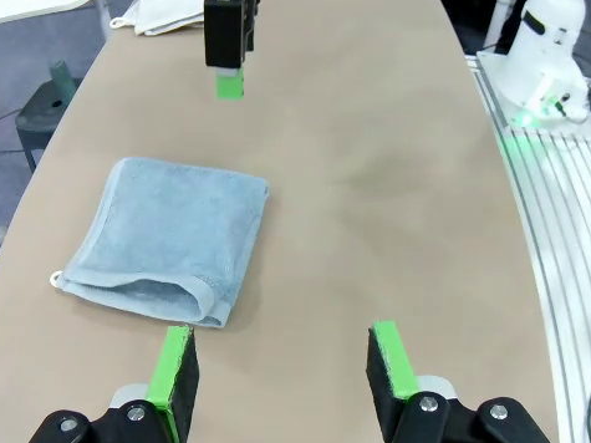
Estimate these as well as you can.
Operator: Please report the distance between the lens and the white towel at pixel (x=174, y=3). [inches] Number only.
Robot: 28.4
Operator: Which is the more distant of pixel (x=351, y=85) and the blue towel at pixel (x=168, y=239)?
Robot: pixel (x=351, y=85)
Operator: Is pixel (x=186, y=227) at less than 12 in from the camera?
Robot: No
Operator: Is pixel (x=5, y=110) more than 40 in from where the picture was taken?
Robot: Yes
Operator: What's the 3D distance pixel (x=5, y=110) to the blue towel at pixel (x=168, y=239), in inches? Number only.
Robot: 82.6
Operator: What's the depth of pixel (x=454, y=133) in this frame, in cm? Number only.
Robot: 55.7
